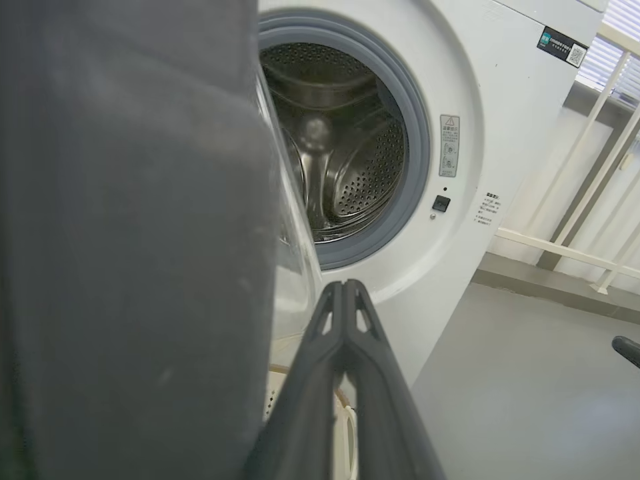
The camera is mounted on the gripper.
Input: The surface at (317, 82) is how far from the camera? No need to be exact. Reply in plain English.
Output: Maybe 604 millimetres.
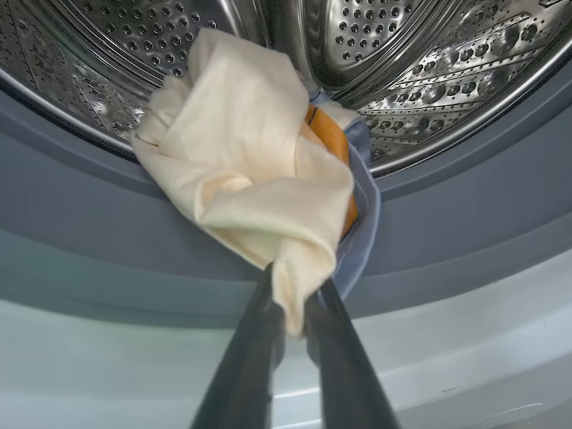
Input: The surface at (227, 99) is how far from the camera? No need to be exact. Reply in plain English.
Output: Maybe 127 millimetres.
